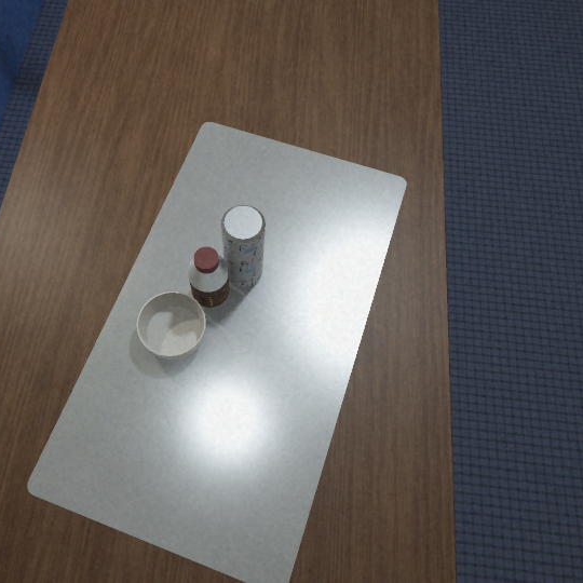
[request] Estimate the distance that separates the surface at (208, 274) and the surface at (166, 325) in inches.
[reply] 4.5 inches
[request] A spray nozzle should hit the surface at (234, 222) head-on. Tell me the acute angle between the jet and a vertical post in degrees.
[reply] 0°
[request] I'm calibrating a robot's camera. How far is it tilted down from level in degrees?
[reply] 66°
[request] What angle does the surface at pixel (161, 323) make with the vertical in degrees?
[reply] 90°
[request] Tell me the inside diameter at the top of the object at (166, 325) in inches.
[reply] 3.3 inches
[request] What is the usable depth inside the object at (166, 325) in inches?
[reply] 1.3 inches
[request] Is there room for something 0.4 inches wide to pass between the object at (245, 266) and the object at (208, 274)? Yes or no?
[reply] No
